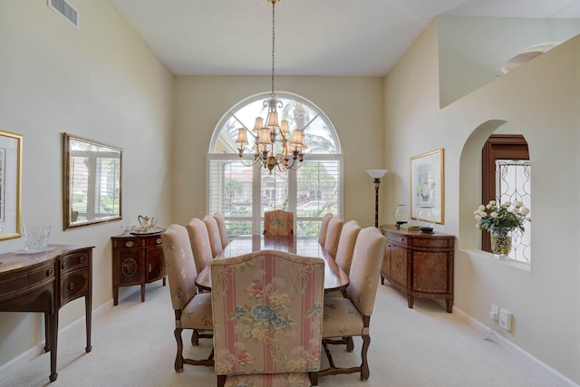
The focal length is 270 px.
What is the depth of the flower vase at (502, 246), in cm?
253.7
